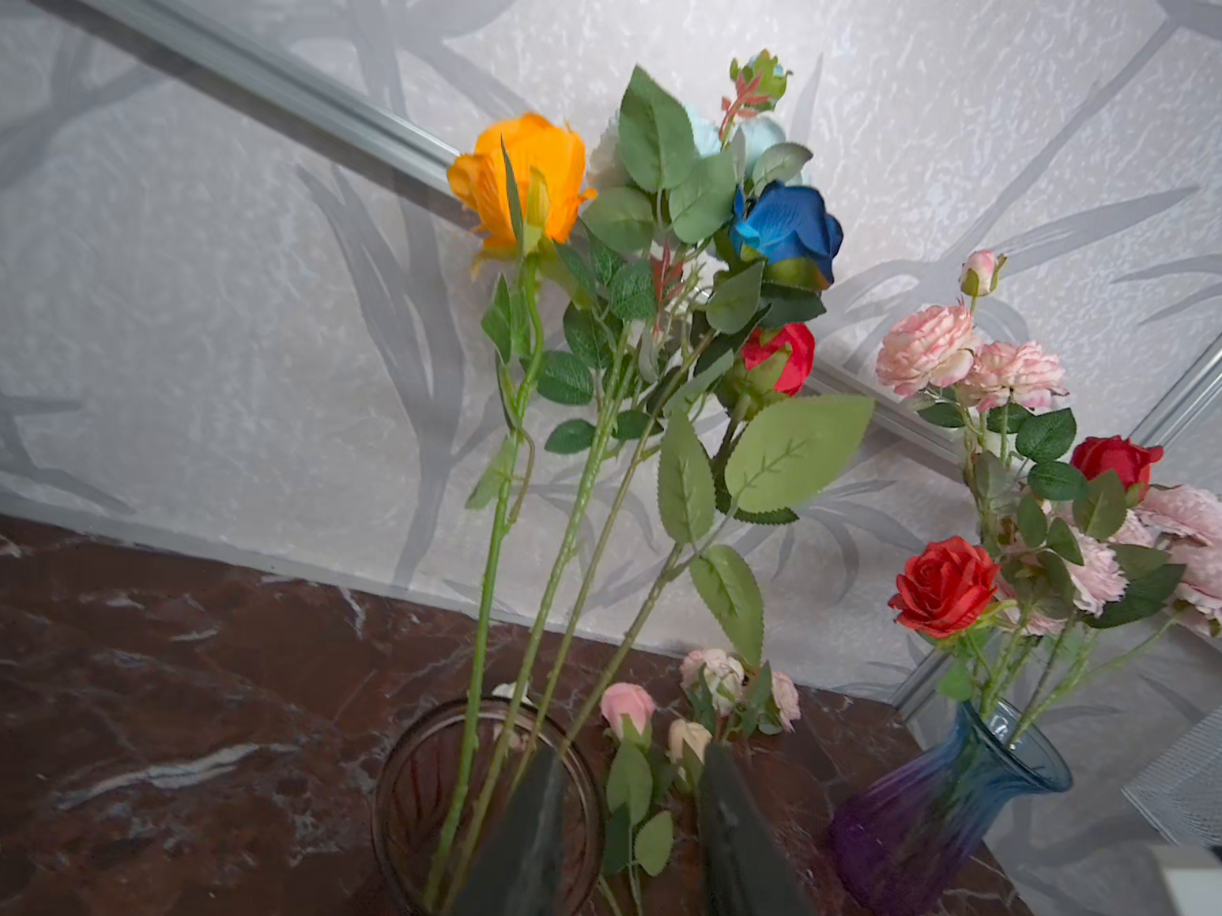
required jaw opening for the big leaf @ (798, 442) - 1.8 in
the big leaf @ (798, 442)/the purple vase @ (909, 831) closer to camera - the big leaf
